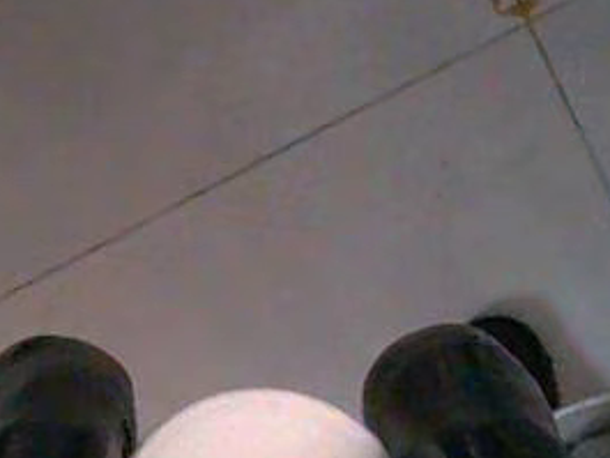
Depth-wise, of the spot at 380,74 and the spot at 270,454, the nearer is the spot at 270,454.
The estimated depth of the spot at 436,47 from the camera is 617 millimeters.
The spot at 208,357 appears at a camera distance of 638 millimeters.
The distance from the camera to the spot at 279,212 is 631 millimeters.
